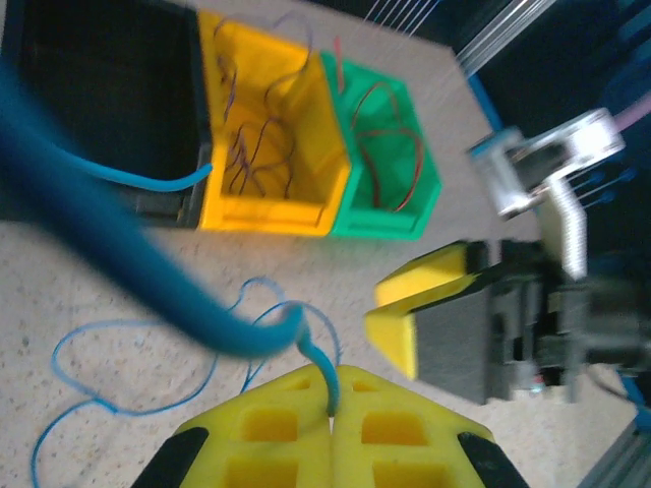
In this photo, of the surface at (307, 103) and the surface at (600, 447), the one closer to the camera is the surface at (307, 103).
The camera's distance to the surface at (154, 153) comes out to 33 cm.
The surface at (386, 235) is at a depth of 40 cm.
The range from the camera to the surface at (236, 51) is 36 cm.
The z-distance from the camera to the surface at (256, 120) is 41 cm.
